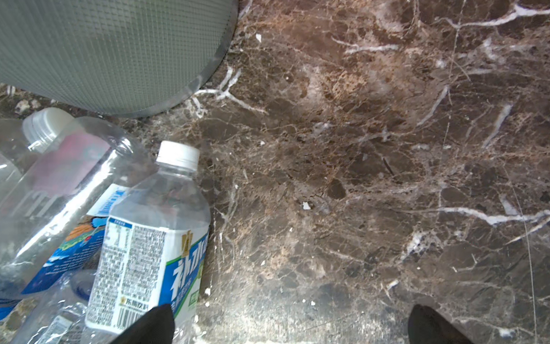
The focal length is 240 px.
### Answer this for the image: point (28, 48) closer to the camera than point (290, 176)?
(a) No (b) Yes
b

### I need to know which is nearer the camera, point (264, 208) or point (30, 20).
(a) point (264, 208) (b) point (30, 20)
b

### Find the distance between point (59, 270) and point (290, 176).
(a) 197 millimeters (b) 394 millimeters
a

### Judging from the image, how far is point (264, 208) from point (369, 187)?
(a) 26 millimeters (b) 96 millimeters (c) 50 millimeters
b

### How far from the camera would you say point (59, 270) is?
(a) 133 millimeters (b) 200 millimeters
b

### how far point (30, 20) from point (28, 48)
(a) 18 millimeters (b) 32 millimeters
a

